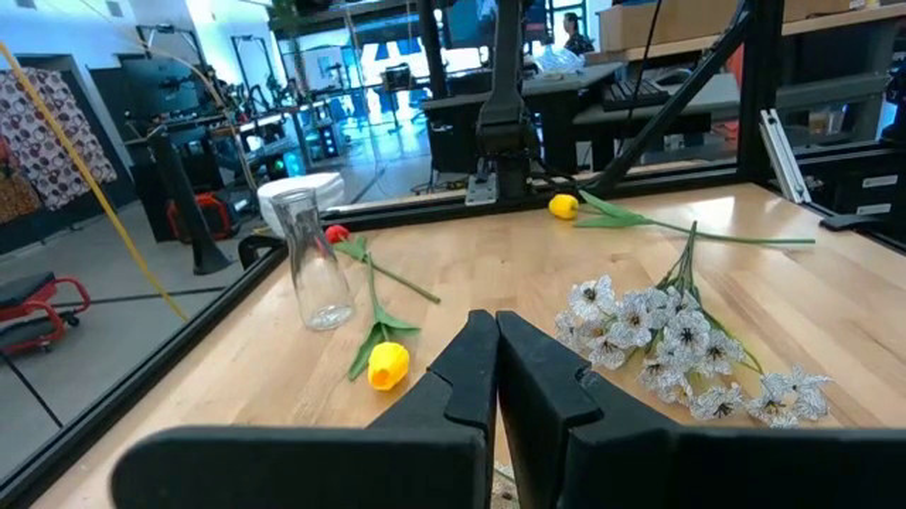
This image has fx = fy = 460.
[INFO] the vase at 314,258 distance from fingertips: 41 cm
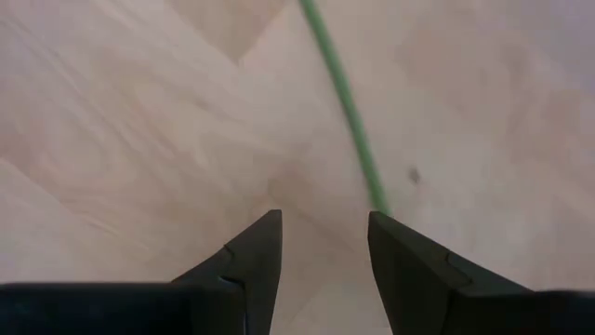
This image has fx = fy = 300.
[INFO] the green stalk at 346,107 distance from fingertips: 6 cm
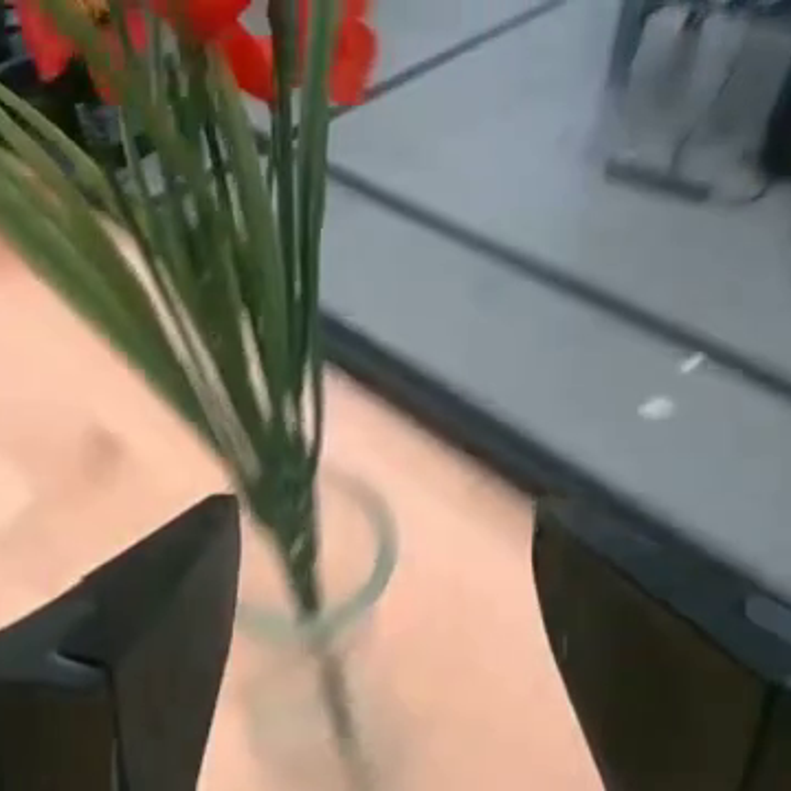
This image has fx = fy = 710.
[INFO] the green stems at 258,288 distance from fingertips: 5 cm
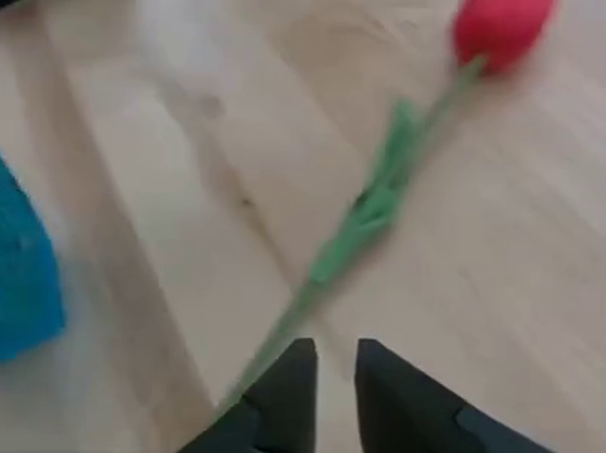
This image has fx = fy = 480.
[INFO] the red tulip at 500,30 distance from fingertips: 15 cm
